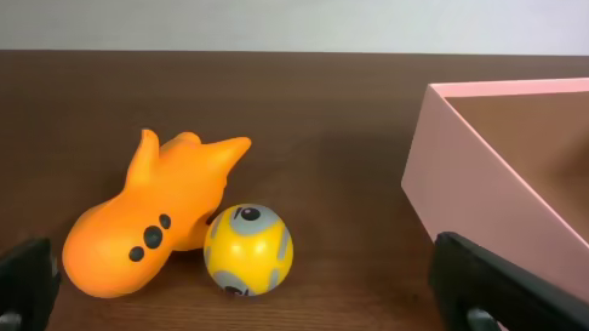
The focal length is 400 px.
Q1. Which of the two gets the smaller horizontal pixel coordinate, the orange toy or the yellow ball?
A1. The orange toy

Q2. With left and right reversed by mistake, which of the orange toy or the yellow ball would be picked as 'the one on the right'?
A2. The orange toy

